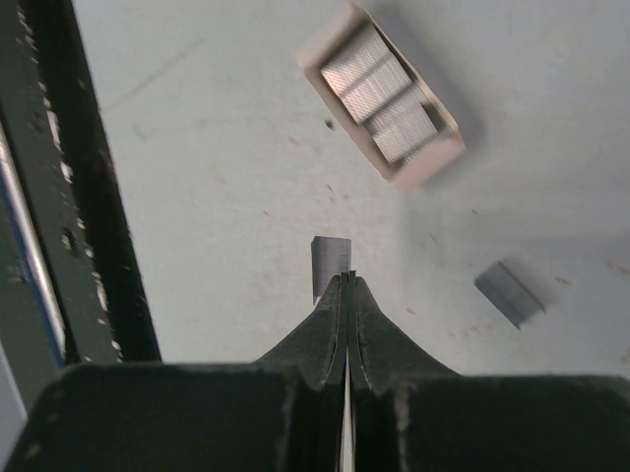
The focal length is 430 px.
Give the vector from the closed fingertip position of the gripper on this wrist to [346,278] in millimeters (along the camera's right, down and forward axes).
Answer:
(-1, -3, -14)

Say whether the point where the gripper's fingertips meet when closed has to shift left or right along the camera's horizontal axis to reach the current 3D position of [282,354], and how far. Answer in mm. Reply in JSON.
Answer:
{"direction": "left", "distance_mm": 18}

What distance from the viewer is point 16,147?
267 mm

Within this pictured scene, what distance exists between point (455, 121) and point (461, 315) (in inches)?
3.15

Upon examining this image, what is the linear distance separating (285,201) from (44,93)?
15.4 centimetres

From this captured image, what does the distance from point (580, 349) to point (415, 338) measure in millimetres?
66

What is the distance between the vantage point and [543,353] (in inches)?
6.46

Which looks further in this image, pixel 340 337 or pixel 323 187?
pixel 323 187

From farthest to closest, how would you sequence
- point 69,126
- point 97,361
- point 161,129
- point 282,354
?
1. point 97,361
2. point 69,126
3. point 161,129
4. point 282,354

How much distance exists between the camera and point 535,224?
15.2 centimetres

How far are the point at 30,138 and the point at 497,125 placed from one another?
0.256 metres

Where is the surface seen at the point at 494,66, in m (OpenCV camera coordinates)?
(0.063, -0.060, 0.143)

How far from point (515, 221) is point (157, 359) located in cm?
22.9

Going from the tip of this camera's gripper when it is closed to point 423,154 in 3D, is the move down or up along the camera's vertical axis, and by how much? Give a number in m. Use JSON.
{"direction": "up", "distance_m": 0.046}

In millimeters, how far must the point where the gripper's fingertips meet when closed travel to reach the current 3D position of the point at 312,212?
53

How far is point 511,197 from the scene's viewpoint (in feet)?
0.502

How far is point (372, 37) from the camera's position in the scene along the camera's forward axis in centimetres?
15.2

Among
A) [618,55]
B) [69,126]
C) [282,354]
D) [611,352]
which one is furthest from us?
[69,126]

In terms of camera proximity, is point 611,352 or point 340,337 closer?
point 340,337

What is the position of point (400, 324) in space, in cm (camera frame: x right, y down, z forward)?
(3.9, 4.0, 18.9)

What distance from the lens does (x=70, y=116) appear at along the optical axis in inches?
9.86

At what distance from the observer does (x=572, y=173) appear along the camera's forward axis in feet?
0.464

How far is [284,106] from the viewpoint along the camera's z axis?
0.183 m

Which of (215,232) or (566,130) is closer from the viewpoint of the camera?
(566,130)

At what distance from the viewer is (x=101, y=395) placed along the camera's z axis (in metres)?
0.034

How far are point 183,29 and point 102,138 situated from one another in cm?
9.2

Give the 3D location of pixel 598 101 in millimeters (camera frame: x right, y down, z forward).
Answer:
(94, -45, 132)
